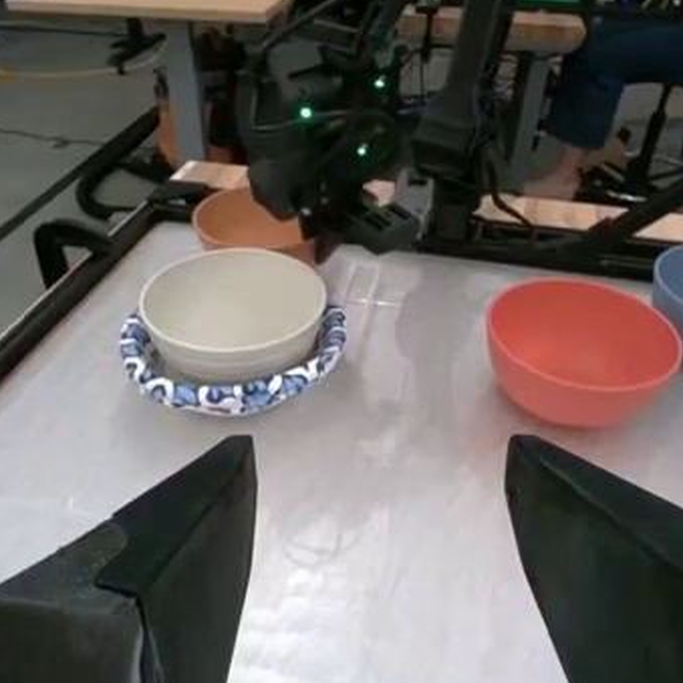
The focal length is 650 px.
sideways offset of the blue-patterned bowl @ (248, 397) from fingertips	71 millimetres to the left
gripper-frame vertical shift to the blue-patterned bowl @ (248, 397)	159 millimetres down
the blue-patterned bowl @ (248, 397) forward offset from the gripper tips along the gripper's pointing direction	393 millimetres
